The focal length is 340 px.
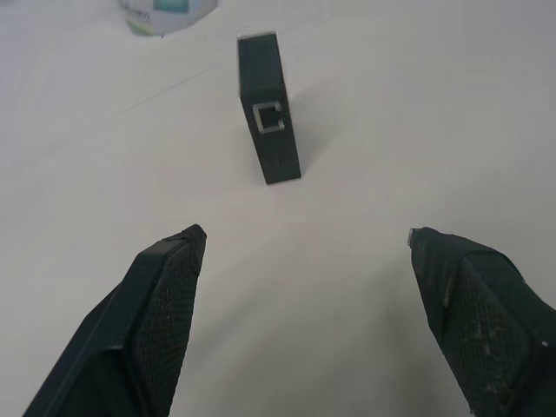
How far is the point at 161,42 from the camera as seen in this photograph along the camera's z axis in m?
0.307

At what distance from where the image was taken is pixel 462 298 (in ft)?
0.235

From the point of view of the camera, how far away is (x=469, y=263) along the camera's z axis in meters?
0.071

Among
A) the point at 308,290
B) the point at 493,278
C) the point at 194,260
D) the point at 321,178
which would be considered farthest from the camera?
the point at 321,178

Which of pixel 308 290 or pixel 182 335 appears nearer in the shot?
pixel 182 335

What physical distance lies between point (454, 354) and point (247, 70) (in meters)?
0.132

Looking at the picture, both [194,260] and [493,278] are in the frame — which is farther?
[194,260]

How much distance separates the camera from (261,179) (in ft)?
0.594

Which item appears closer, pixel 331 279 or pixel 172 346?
pixel 172 346

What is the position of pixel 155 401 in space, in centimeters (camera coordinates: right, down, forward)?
(-2.4, 3.7, 6.5)

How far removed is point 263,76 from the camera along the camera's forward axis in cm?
14.6

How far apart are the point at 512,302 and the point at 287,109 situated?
0.367 ft

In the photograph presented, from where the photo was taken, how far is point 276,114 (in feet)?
0.488

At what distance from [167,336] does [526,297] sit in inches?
2.75

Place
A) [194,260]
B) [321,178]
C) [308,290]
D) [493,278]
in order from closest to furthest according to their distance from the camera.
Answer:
[493,278] < [194,260] < [308,290] < [321,178]

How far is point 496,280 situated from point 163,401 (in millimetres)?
71

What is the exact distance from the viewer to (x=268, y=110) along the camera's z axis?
0.147 m

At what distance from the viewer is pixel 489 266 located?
70 millimetres

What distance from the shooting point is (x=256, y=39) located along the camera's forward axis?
16.4 centimetres

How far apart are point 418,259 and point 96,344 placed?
0.078 metres

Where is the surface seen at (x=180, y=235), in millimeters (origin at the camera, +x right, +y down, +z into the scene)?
(-27, 7, 94)

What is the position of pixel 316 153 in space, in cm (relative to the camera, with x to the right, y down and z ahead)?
(2.1, -3.0, 18.3)

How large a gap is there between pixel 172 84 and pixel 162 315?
0.757ft
